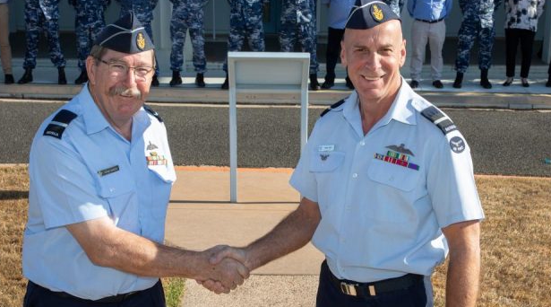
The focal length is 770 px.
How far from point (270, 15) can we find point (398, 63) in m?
15.0

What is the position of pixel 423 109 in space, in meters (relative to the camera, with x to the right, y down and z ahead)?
(0.56, -0.17, 2.96)

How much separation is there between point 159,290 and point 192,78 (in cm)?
996

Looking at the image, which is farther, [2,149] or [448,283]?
[2,149]

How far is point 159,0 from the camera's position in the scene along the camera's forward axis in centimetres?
1312

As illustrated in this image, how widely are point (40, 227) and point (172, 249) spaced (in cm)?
53

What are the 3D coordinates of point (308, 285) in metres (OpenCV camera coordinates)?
(0.22, 0.89, 5.23)

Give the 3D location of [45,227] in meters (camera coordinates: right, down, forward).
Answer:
(-0.89, 0.29, 2.99)

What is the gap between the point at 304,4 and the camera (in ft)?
39.4

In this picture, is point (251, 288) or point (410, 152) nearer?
point (410, 152)

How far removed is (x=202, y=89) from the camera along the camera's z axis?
12.1 metres

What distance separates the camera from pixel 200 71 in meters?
12.4

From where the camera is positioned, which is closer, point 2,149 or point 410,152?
point 410,152

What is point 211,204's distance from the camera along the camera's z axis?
6898 mm

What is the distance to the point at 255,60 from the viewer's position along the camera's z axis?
659 cm

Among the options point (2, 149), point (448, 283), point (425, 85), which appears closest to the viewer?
point (448, 283)

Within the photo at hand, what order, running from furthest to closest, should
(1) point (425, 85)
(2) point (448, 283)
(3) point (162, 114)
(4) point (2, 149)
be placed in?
(1) point (425, 85) > (3) point (162, 114) > (4) point (2, 149) > (2) point (448, 283)

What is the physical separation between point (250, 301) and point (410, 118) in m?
2.42

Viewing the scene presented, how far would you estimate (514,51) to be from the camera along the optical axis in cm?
1230

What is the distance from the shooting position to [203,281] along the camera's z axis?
330 cm

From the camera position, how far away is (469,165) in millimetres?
2810

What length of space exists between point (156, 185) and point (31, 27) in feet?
32.3

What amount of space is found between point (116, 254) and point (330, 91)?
30.9 feet
